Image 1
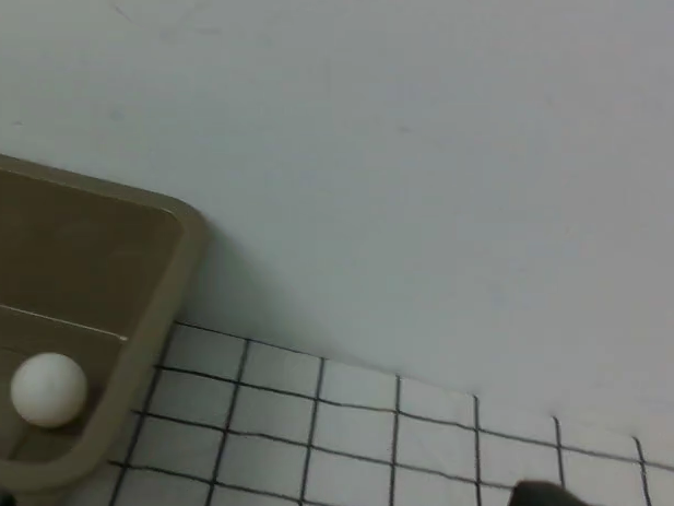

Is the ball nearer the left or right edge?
Left.
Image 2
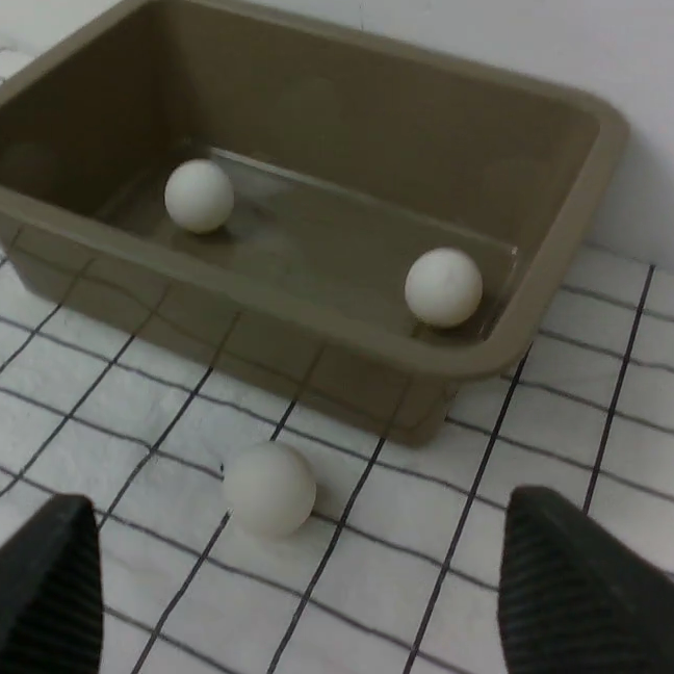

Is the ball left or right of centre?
Right.
